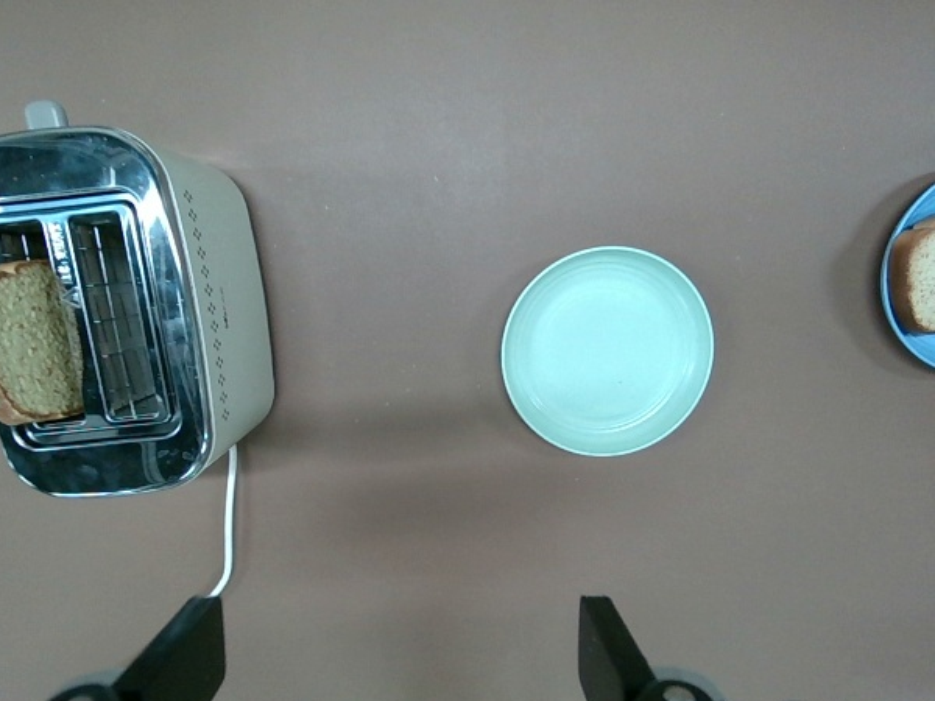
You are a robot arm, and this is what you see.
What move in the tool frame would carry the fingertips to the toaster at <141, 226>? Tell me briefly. Go 187 millimetres left, 142 millimetres up and 241 millimetres forward.
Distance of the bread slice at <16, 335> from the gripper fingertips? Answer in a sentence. The distance separating the bread slice at <16, 335> from the fingertips is 351 millimetres.
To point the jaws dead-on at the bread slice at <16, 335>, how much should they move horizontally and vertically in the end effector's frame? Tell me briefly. You'd move 261 millimetres left and 72 millimetres up.
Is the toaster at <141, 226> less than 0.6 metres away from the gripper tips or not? Yep.
